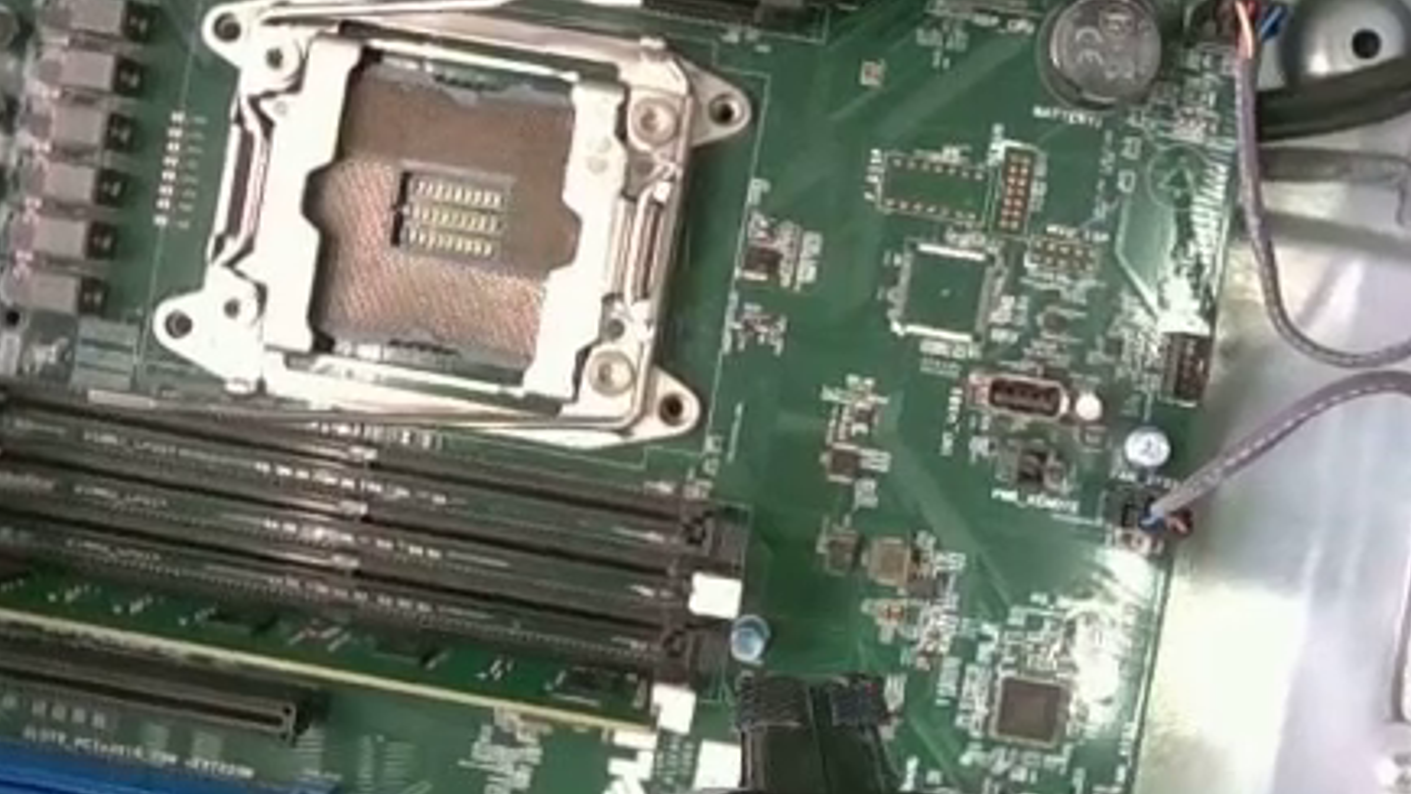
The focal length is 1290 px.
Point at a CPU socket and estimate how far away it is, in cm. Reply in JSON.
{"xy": [453, 187], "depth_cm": 23.7}
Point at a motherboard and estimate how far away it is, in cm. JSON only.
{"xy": [369, 310], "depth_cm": 23.7}
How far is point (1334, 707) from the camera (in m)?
0.256
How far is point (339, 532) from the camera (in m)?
0.237
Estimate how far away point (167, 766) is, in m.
0.240
